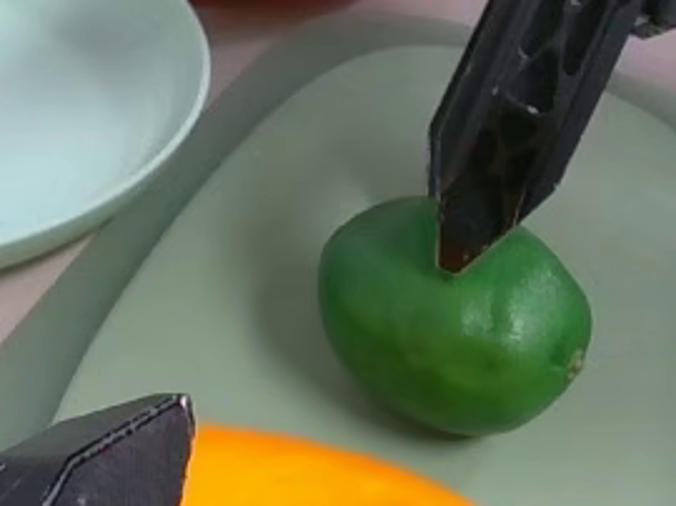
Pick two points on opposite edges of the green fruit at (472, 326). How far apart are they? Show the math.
True size ≈ 5.9 cm
Endpoints: (320, 278), (582, 361)
Apparent size = sqrt((582 - 320)^2 + (361 - 278)^2) = 275 px
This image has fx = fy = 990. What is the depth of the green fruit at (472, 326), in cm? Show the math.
Depth = focal length * true size / apparent size = 990 * 5.9 / 275 = 21.2 cm
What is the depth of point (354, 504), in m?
0.158
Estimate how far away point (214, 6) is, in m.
0.329
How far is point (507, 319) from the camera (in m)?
0.199
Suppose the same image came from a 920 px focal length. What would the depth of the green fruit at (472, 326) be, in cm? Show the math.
Depth = focal length * true size / apparent size = 920 * 5.9 / 275 = 19.7 cm
